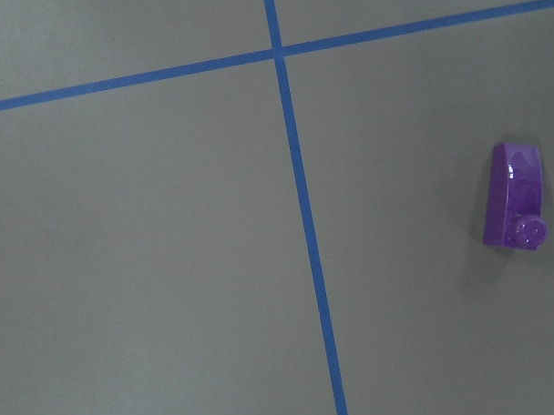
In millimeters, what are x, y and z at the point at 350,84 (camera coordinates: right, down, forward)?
(72, -121, 414)

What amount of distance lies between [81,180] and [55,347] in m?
0.16

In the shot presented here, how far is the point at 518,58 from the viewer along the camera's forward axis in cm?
40.9

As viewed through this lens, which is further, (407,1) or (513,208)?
(407,1)

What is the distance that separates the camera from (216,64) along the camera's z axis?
419 mm

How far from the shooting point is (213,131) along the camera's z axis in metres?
0.42

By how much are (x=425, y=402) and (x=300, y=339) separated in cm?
13.2

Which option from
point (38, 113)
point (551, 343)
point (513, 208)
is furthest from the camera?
point (38, 113)

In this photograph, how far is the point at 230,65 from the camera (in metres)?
0.42

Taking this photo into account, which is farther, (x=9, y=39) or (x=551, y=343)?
(x=9, y=39)

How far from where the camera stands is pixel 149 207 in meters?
0.42

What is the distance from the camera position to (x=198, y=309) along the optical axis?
0.41 meters

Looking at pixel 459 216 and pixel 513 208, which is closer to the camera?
pixel 513 208

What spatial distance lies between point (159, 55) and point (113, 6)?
0.229 feet

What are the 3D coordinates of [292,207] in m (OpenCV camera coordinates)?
(0.015, 0.000, 0.410)

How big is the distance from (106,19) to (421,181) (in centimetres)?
35.2

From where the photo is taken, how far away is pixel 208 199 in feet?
1.36

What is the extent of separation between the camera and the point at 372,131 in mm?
411

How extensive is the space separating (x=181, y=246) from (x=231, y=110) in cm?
14.2

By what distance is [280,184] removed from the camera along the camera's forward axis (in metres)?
0.41

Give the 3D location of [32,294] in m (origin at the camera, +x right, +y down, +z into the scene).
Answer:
(-0.239, 0.085, 0.417)

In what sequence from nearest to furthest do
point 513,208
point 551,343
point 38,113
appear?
point 513,208 < point 551,343 < point 38,113

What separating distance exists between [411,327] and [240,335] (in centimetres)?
16.3
